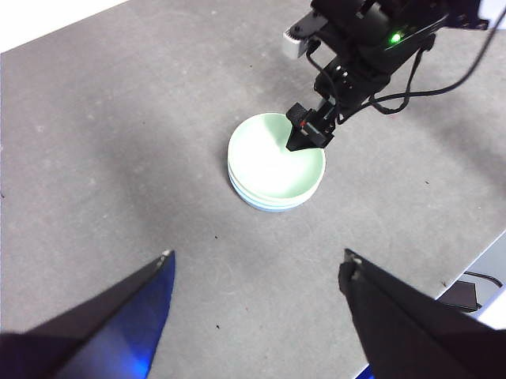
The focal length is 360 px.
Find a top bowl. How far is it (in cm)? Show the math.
Pixel: (280, 175)
Opposite edges: (237, 127), (311, 194)
Apparent size = √((311 - 237)² + (194 - 127)²) = 100 px
True size ≈ 14.3 cm
Depth = focal length · true size / apparent size = 360 · 14.3 / 100 = 51.5 cm
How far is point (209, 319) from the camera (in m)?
0.474
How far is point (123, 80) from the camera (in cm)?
65.4
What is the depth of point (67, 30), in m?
0.703
